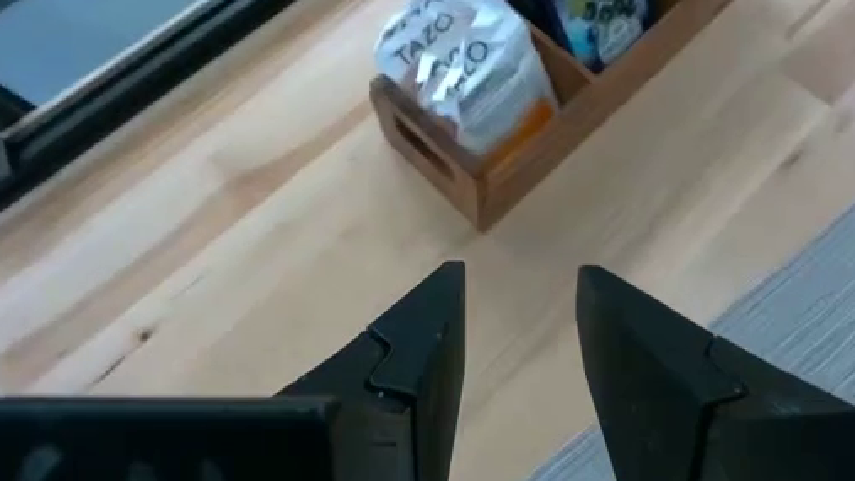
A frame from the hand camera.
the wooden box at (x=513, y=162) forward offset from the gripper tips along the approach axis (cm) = 14.5
